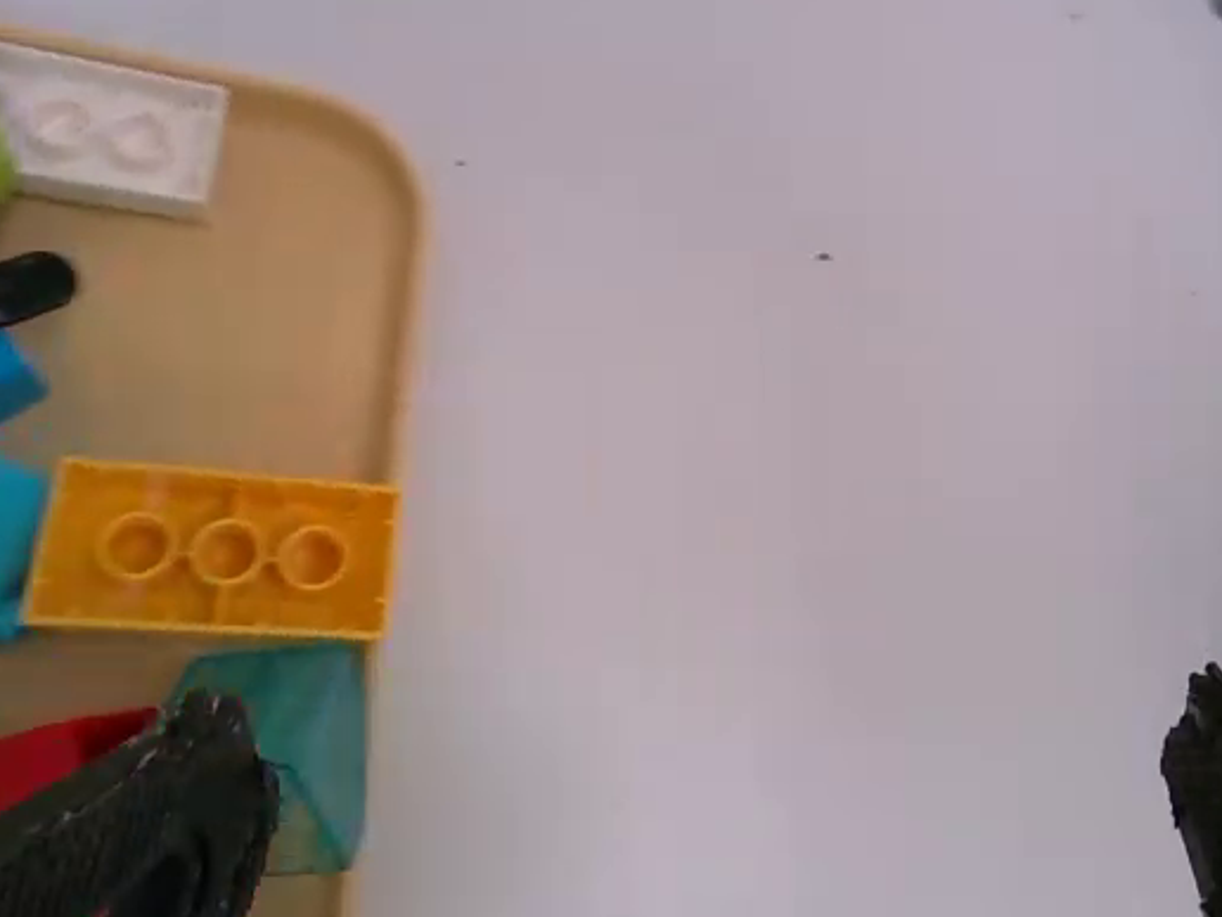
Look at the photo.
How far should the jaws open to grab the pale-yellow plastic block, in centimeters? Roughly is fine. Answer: 3 cm
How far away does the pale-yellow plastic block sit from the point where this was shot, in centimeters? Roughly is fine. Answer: 18 cm
